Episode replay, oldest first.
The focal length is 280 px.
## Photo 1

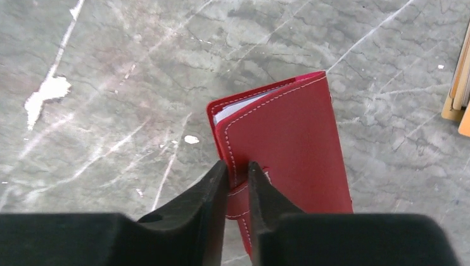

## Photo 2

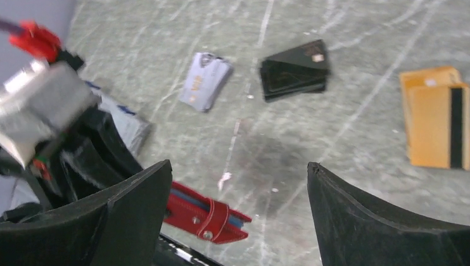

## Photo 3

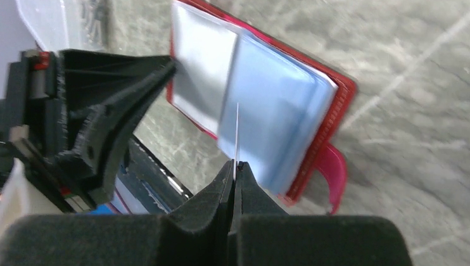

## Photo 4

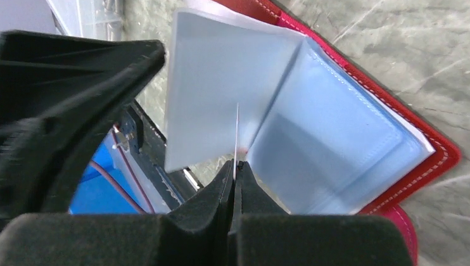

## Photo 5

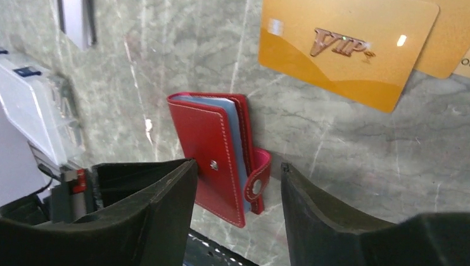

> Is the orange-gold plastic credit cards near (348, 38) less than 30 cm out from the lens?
Yes.
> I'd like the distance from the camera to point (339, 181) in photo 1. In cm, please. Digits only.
17.3
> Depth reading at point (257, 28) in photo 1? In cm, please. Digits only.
16.0
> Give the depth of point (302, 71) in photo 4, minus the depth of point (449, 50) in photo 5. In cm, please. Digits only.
3.0
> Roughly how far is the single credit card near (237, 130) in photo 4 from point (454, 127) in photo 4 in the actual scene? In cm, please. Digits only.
10.9
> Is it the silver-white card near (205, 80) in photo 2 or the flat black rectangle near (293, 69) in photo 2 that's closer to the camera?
flat black rectangle
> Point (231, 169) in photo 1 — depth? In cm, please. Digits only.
13.8
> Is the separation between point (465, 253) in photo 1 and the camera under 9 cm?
No.
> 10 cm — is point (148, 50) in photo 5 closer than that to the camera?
No.
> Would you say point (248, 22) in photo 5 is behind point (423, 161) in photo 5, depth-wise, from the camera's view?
Yes.
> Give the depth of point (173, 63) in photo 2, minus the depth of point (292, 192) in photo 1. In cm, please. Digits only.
34.4
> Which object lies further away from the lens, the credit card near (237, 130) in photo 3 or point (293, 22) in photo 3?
credit card near (237, 130) in photo 3
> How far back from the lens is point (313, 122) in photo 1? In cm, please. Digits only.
15.5
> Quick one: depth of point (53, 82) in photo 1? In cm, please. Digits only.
15.6
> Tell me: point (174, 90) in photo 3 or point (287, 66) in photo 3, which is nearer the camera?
point (287, 66) in photo 3
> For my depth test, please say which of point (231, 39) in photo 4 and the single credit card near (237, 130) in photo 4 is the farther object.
single credit card near (237, 130) in photo 4
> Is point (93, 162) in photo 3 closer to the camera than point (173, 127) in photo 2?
Yes.
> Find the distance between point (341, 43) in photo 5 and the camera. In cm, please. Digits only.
13.8
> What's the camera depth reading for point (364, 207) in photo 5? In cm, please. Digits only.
16.9
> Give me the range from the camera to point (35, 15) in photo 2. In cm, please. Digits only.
62.6
